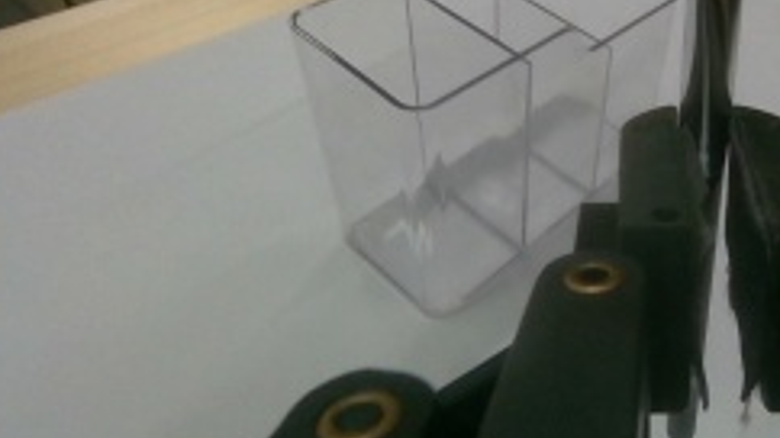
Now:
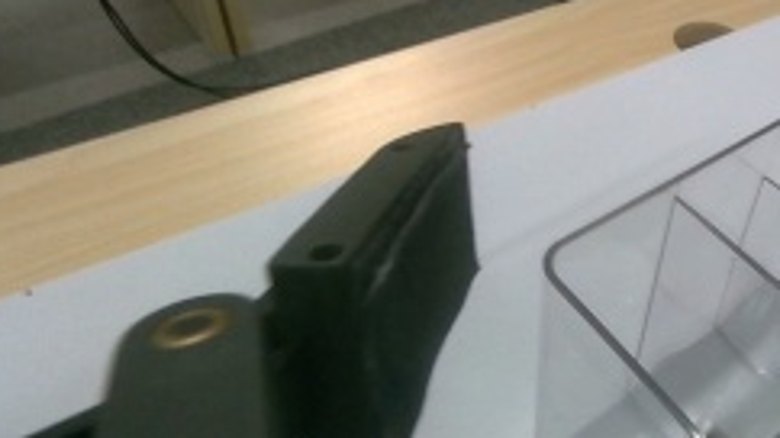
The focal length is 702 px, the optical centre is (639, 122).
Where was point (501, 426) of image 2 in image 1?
[320, 209]
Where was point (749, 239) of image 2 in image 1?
[503, 34]
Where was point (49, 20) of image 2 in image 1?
out of view
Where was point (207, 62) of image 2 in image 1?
hidden
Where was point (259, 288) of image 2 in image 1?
[100, 138]
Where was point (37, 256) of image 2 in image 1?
out of view
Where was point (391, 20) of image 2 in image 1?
out of view
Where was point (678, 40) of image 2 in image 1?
out of view
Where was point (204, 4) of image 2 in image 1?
out of view
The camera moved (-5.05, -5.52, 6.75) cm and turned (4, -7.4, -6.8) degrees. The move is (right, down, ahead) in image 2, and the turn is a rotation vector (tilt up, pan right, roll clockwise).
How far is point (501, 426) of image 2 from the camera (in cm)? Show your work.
In image 1: (320, 209)
Lens distortion: small
With the camera's turn undone = (320, 209) rotated by (-4, 7.4, 6.8) degrees = (411, 222)
Shift in y = 222 − 426 = -204 px
Pixels from centre = 222 − 122 = 100 px
Depth = (focal length × move down − pixels from centre × move ahead) ÷ shift = (702 × (-5.52) − 100 × 6.75) ÷ (-204) = (-3875.04 − 675) ÷ (-204) = -4550.04 ÷ (-204) = 22.3 cm
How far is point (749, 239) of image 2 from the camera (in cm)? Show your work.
In image 1: (503, 34)
Lens distortion: small
With the camera's turn undone = (503, 34) rotated by (-4, 7.4, 6.8) degrees = (604, 75)
Shift in y = 75 − 239 = -164 px
Pixels from centre = 75 − 122 = -47 px
Depth = (focal length × move down − pixels from centre × move ahead) ÷ shift = (702 × (-5.52) − (-47) × 6.75) ÷ (-164) = (-3875.04 − (-317.25)) ÷ (-164) = -3557.79 ÷ (-164) = 21.7 cm
